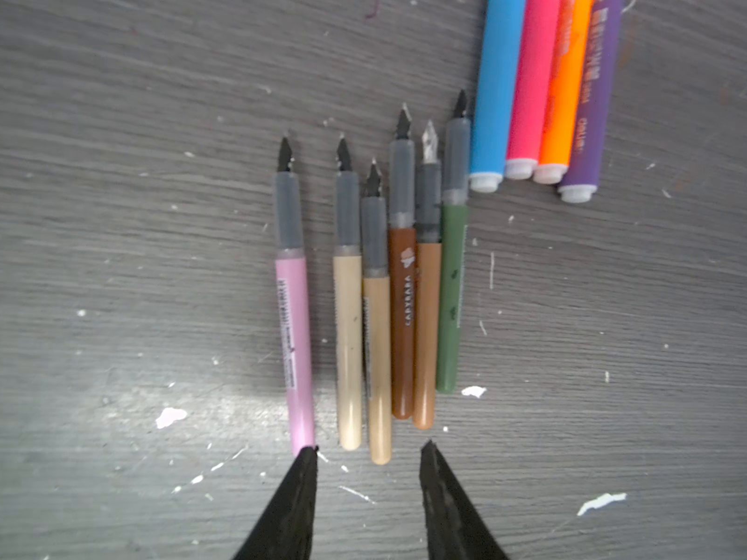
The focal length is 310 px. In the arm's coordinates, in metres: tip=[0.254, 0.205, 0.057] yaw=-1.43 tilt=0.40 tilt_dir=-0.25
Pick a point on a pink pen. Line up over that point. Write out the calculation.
Pink pen: pixel (287, 206)
Going straight down, the gripper lands at: (353, 398)
Offset right in the picture ≈ -0.025 m
Offset up in the picture ≈ 0.075 m
Picture right, in the arm's axes = (cos(yaw), sin(yaw)) = (cos(-1.43), sin(-1.43)) = (0.140, -0.990)
Picture up, in the arm's axes = (-sin(yaw), cos(yaw)) = (0.990, 0.140)
Move = offset right × picture right + offset up × picture up = -0.025 × (0.140, -0.990) + 0.075 × (0.990, 0.140) = (0.071, 0.035) m
Goal = tip + move = (0.254, 0.205) + (0.071, 0.035) = (0.325, 0.240) m
Length of the move = √(0.071² + 0.035²) = 0.079 m
Lined up before moving (within 0.02 m)? 0.079 ≥ 0.02, so no
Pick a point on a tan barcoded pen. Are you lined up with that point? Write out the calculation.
Tan barcoded pen: pixel (346, 261)
Going straight down, the gripper lands at: (353, 398)
Offset right in the picture ≈ -0.002 m
Offset up in the picture ≈ 0.055 m
Picture right, in the arm's axes = (cos(yaw), sin(yaw)) = (cos(-1.43), sin(-1.43)) = (0.140, -0.990)
Picture up, in the arm's axes = (-sin(yaw), cos(yaw)) = (0.990, 0.140)
Move = offset right × picture right + offset up × picture up = -0.002 × (0.140, -0.990) + 0.055 × (0.990, 0.140) = (0.054, 0.010) m
Goal = tip + move = (0.254, 0.205) + (0.054, 0.010) = (0.308, 0.215) m
Length of the move = √(0.054² + 0.010²) = 0.055 m
Lined up (within 0.02 m)? 0.055 ≥ 0.02, so no
